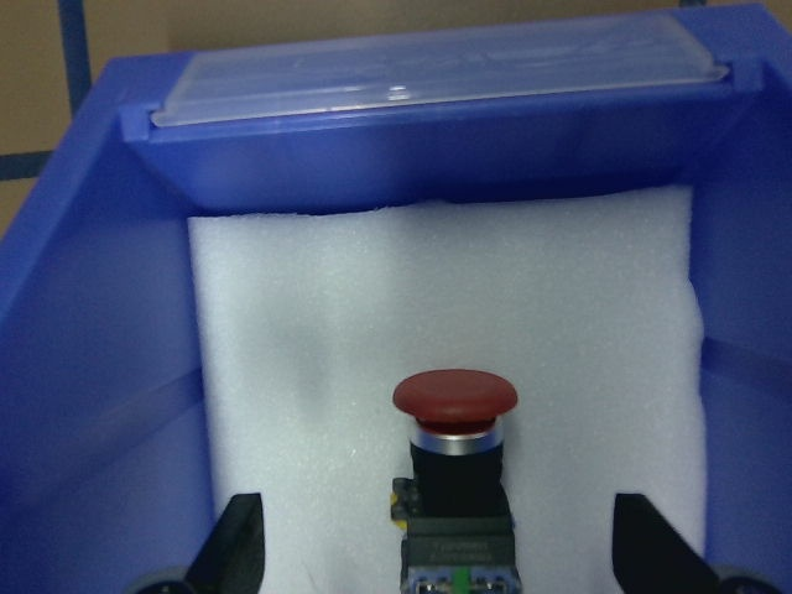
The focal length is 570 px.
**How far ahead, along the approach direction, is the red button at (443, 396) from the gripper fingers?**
0.5in

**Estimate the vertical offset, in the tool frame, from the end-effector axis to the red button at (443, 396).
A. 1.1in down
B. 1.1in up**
B. 1.1in up

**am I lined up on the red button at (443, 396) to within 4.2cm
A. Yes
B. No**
A. Yes

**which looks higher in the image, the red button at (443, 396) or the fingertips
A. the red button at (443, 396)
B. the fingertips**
A. the red button at (443, 396)

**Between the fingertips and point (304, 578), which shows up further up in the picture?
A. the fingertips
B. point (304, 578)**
A. the fingertips

